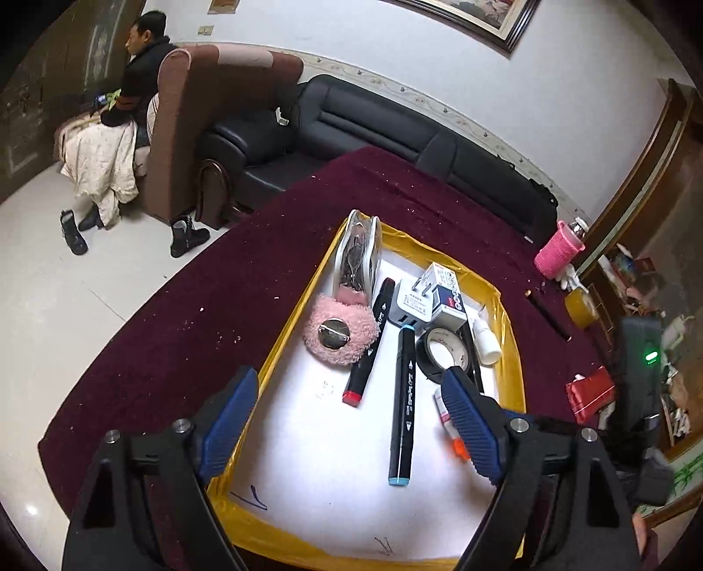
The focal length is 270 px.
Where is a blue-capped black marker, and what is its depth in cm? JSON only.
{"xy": [405, 395], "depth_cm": 19.9}
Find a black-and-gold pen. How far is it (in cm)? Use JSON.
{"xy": [549, 316], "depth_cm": 42.8}
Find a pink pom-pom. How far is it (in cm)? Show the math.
Pixel: (341, 334)
Opposite edges: (305, 324), (373, 340)
Size in the image = √((373 − 305)² + (340 − 324)²) = 70 px
Actual size ≈ 5.3 cm
Distance = focal length × actual size / size in the image = 270 × 5.3 / 70 = 20.4 cm
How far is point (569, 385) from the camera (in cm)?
31.8
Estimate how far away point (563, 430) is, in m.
0.141
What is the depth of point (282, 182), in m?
1.080
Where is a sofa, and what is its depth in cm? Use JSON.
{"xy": [394, 128], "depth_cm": 126.8}
